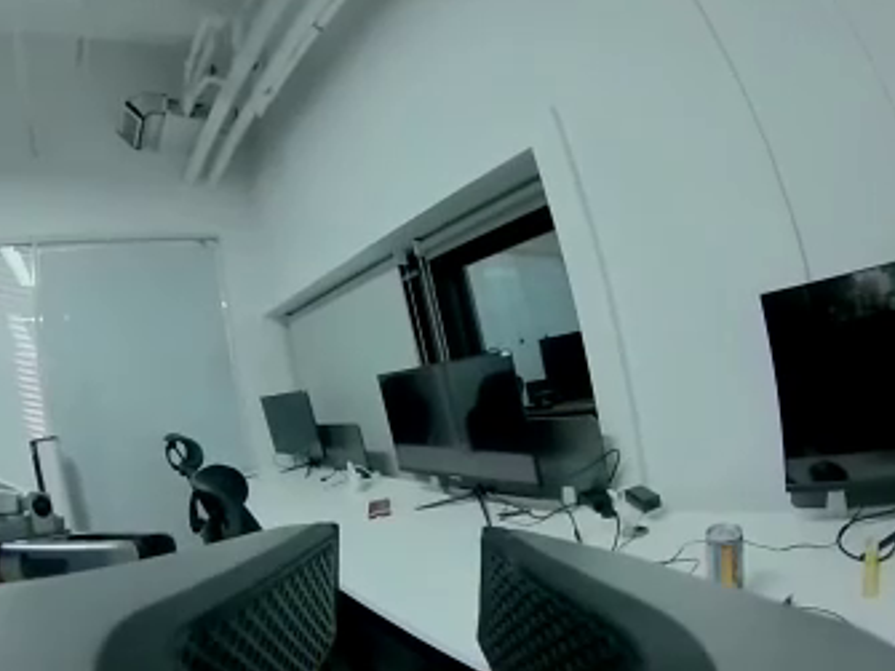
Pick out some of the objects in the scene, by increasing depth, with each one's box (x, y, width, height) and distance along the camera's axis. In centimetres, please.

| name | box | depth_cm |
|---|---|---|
| metal can | [705, 524, 40, 67] | 45.1 |
| black mesh office chair | [166, 433, 93, 110] | 87.7 |
| black computer monitor | [379, 356, 161, 133] | 114.2 |
| black computer monitor | [540, 331, 53, 73] | 139.6 |
| black computer monitor | [318, 422, 51, 46] | 198.1 |
| black computer monitor | [262, 390, 61, 72] | 216.4 |

